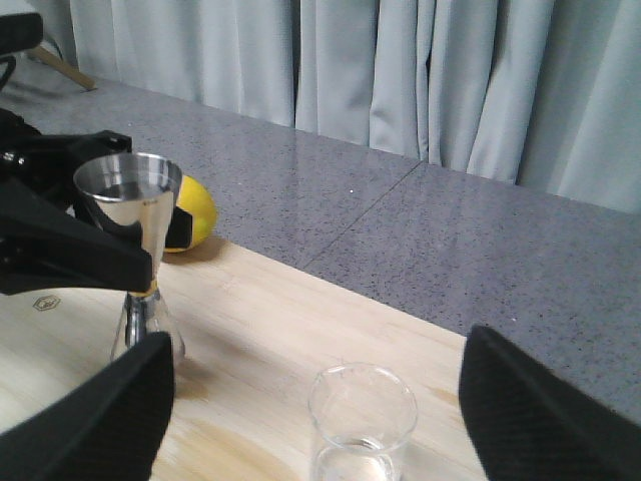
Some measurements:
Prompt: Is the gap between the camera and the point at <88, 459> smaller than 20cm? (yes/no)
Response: yes

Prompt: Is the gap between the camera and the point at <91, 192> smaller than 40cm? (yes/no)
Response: yes

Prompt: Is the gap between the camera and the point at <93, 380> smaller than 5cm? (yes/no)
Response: no

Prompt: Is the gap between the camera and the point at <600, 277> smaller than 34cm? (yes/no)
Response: no

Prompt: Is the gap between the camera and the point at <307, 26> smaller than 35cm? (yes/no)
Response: no

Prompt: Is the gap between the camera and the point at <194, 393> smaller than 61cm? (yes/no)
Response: yes

